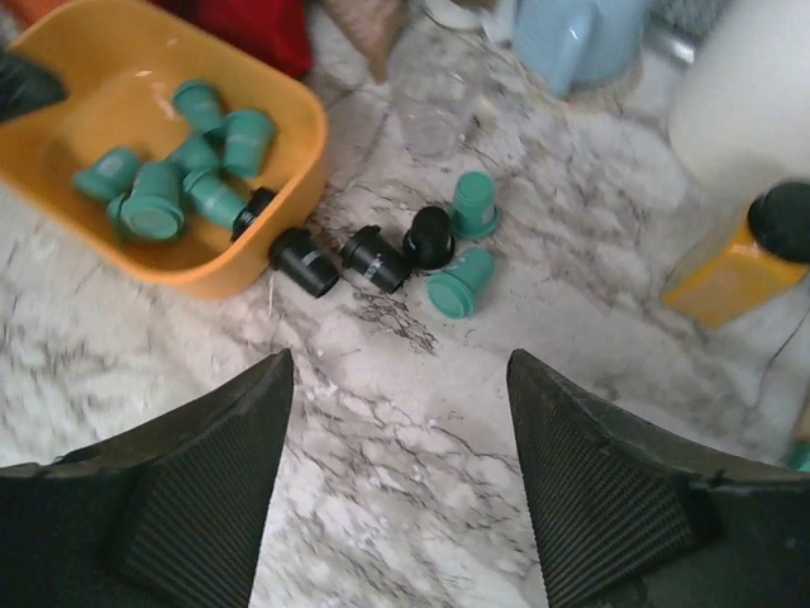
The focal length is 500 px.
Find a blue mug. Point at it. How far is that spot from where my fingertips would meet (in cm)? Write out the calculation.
Where the fingertips would meet: pixel (388, 367), depth ≈ 14.9 cm
Blue mug: pixel (570, 41), depth ≈ 32.5 cm
Ahead = object depth − fingertip depth = 32.5 − 14.9 = 17.6 cm
Right of the fingertips ≈ 11.3 cm
Down from the fingertips ≈ -19.3 cm
Total distance = √(ahead² + right² + down²) = √(17.6² + 11.3² + (-19.3)²) = 28.5 cm
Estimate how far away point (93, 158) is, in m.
0.388
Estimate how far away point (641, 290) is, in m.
0.342
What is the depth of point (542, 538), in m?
0.110
